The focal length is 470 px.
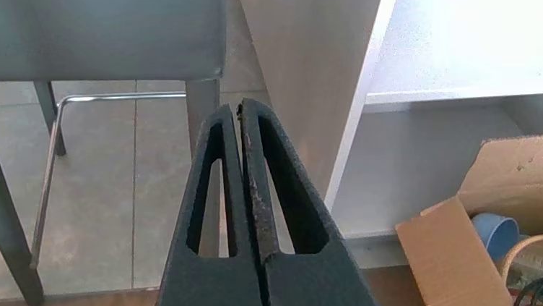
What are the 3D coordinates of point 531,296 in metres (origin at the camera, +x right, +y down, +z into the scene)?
(0.379, 0.210, 0.750)

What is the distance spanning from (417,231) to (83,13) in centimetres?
66.9

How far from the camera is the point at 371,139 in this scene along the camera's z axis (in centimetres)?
108.0

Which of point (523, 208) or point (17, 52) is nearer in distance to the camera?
point (17, 52)

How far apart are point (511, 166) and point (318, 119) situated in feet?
1.066

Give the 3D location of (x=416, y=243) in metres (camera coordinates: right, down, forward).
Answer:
(0.248, 0.156, 0.855)

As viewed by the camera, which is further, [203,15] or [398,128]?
[398,128]

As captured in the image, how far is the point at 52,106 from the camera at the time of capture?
99.9 centimetres

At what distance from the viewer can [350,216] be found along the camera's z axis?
0.925 meters

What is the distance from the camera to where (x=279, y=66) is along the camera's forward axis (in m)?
1.070

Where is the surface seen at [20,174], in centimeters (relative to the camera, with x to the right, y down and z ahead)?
(-61.0, 5.4, 105.3)

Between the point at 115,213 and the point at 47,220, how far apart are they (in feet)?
0.502

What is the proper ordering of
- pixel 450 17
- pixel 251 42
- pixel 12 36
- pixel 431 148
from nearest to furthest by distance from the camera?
1. pixel 12 36
2. pixel 450 17
3. pixel 431 148
4. pixel 251 42

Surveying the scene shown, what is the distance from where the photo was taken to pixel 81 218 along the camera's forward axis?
99.1 cm

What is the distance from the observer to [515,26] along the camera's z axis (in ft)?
2.621

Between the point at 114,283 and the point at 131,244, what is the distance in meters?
0.095

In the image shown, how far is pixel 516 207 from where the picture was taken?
918mm

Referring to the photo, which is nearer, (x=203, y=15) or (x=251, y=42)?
(x=203, y=15)

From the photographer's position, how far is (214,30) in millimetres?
497

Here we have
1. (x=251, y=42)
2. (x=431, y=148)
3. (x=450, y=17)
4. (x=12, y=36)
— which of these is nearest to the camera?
(x=12, y=36)

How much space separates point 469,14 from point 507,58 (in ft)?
0.420

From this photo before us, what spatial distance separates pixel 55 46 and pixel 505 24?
700 millimetres

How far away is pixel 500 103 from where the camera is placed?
1.196m
